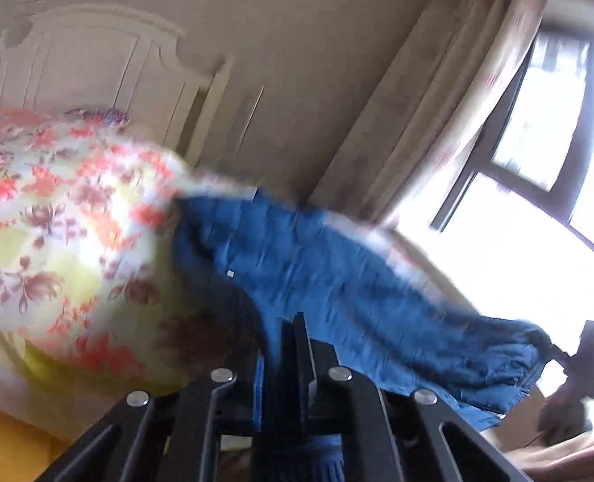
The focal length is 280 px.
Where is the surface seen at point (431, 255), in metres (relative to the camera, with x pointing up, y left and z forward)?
(-0.046, -0.463, 0.866)

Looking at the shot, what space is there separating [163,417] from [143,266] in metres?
0.300

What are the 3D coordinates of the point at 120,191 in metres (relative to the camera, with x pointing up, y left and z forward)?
(0.083, 0.284, 0.374)

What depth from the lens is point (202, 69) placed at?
1.076 meters

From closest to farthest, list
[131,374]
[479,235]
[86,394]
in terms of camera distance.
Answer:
[86,394]
[131,374]
[479,235]

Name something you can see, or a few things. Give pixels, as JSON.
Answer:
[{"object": "blue garment", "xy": [327, 273]}, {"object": "floral bedding", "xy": [37, 228]}]

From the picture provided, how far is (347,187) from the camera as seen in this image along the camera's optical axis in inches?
49.52

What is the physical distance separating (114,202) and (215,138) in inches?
40.93

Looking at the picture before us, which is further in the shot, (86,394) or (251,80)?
(251,80)

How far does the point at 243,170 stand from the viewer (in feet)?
4.613

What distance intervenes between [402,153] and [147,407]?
112.2cm

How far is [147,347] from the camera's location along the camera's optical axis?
0.741ft

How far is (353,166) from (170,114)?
35.60 inches

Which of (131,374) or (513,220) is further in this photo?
(513,220)

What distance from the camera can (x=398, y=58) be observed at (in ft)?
3.533

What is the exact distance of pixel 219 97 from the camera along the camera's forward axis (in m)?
1.137

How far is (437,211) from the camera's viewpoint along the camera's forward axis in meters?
1.269

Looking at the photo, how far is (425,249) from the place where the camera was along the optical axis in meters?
0.885
